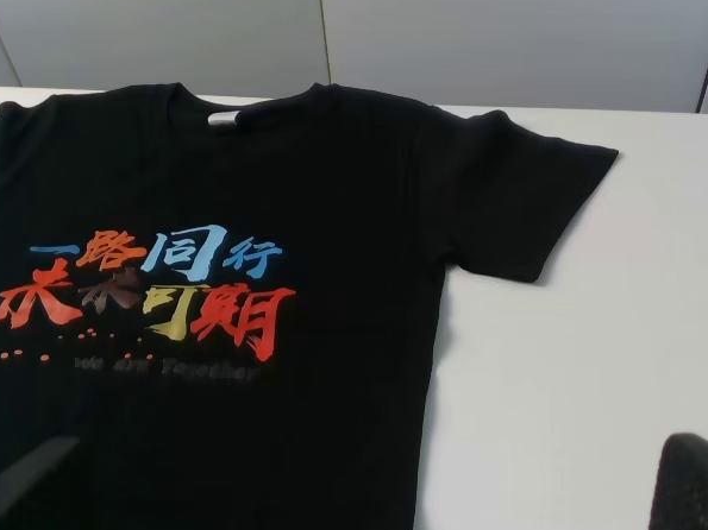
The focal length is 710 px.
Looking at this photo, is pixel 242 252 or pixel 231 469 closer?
pixel 231 469

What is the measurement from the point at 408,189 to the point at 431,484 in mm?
265

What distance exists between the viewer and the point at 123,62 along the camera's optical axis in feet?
3.104

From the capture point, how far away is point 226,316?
0.510 metres

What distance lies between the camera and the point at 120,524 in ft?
1.335

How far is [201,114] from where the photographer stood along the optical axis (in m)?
0.698

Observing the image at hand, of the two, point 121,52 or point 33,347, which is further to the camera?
point 121,52

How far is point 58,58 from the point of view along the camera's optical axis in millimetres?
968

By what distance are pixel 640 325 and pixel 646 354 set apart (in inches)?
0.95

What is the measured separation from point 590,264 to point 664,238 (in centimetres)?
6.0

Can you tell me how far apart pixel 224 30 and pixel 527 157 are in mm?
446

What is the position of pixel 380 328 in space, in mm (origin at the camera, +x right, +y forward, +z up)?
(18, 491, -44)

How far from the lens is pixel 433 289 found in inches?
20.22

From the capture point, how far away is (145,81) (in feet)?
3.155

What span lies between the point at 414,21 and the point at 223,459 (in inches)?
21.25

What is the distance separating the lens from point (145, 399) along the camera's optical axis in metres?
0.467

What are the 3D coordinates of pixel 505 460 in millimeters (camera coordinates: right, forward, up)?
(87, 415, -113)

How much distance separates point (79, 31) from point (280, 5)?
0.285 meters

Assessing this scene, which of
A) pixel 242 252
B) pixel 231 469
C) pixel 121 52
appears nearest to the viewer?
pixel 231 469

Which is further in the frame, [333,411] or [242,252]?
[242,252]

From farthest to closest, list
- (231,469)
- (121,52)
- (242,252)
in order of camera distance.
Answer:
(121,52) → (242,252) → (231,469)

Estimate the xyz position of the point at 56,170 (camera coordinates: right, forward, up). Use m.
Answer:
(-0.272, 0.659, 0.086)

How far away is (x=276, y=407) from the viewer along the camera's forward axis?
453mm
